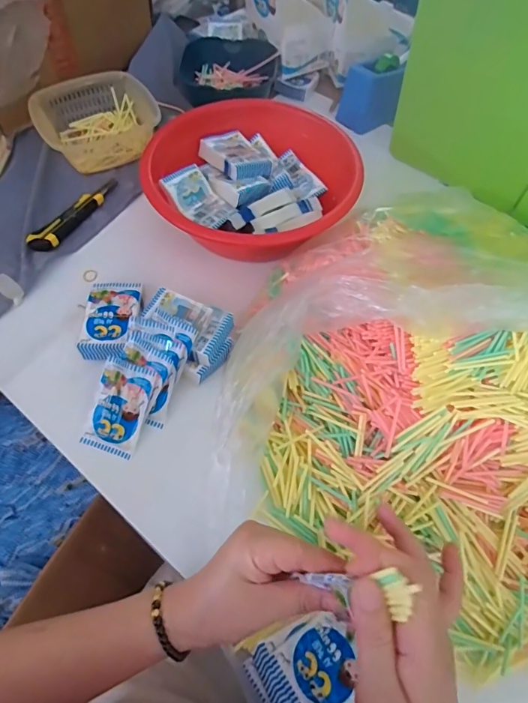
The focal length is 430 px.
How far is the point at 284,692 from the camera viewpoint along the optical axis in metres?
0.368

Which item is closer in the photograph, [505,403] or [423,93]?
[505,403]

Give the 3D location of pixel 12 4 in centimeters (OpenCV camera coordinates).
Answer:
(-38.8, -53.5, 66.6)

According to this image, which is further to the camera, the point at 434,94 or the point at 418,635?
the point at 434,94

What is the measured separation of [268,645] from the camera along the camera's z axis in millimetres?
383

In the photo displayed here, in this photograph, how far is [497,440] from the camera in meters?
0.438

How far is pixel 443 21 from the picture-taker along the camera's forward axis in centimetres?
58.4

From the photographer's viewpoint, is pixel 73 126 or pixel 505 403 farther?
pixel 73 126

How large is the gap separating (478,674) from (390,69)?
0.885 metres

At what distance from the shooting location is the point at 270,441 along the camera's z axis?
0.472 meters

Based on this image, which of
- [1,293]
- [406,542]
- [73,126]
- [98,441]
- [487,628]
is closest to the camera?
[406,542]

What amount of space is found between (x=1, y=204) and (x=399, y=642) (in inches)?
29.88

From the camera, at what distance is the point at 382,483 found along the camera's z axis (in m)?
0.441

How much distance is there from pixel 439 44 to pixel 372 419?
539 millimetres

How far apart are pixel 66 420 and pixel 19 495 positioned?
1.058 ft

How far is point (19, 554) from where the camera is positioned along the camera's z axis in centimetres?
67.9

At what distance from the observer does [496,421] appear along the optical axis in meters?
0.443

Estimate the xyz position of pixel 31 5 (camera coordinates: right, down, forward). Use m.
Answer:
(-0.371, -0.553, 0.689)

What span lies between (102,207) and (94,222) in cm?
3.3

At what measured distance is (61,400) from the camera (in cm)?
52.0

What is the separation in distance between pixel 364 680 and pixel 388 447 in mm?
231

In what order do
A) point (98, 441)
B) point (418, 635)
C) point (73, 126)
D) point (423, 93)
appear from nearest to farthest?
1. point (418, 635)
2. point (98, 441)
3. point (423, 93)
4. point (73, 126)

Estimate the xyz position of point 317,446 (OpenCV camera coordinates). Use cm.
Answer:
(5.7, 10.2, 46.2)
